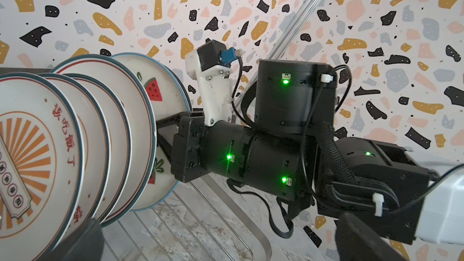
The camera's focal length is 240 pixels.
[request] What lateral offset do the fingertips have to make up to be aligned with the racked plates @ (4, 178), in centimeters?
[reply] 21.1 cm left
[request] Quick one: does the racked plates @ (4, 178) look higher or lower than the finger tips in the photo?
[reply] higher
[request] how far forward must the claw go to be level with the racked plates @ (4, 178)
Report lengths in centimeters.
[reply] 11.9 cm
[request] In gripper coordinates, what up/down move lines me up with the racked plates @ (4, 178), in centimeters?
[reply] 8.6 cm down
